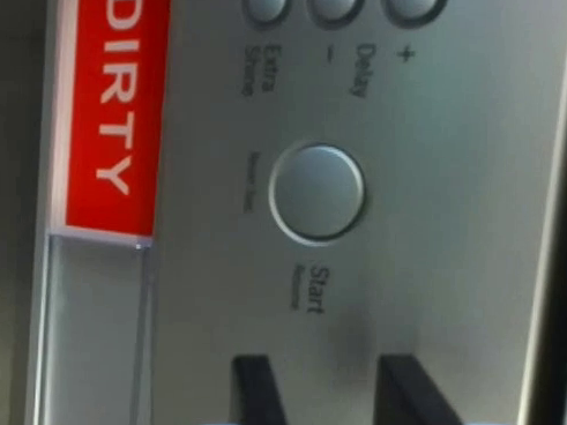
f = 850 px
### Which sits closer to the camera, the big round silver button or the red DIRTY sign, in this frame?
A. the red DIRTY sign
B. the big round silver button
B

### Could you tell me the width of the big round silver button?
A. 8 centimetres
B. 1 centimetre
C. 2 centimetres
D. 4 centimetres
C

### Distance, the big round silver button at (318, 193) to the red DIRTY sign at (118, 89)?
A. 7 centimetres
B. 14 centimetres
A

